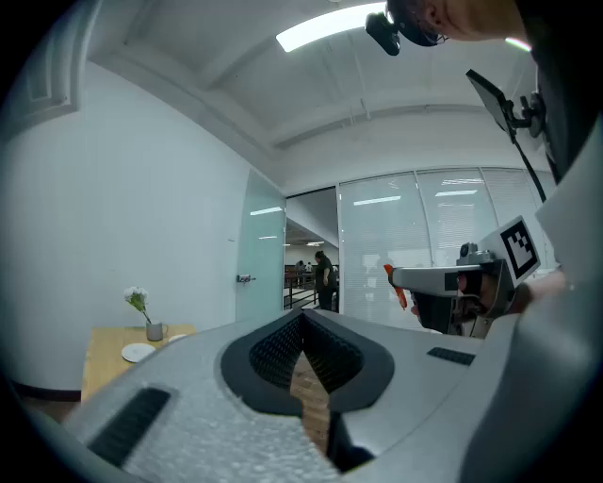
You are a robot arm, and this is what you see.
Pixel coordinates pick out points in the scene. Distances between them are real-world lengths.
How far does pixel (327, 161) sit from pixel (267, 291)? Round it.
87 inches
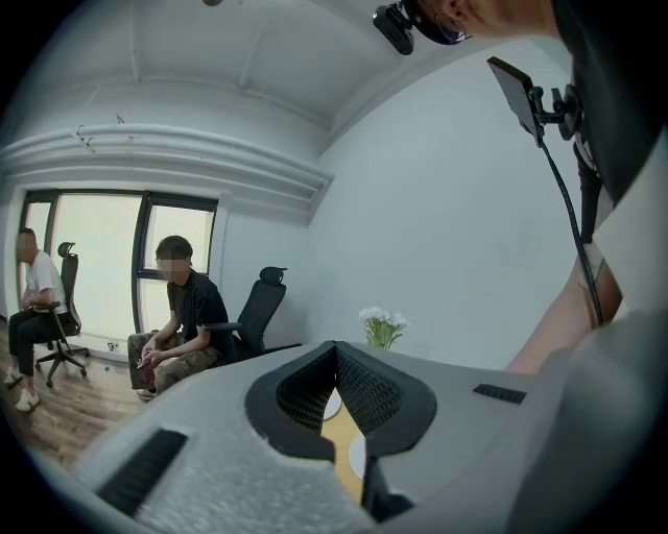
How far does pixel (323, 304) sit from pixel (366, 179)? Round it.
47 inches
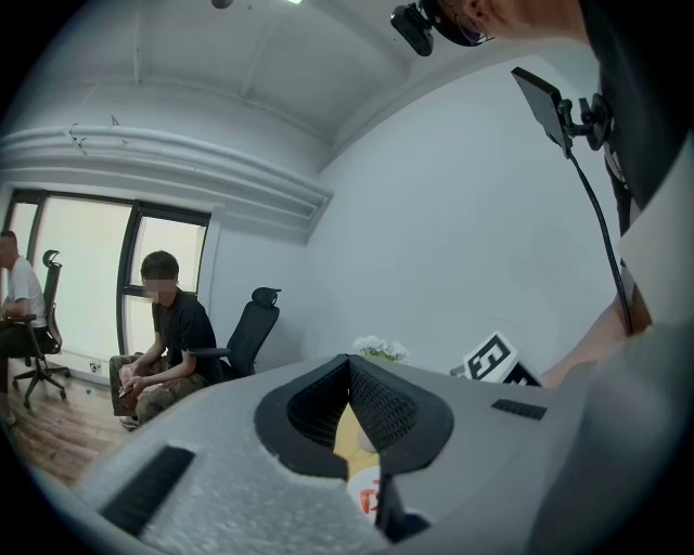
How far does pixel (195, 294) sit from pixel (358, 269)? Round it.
63 inches
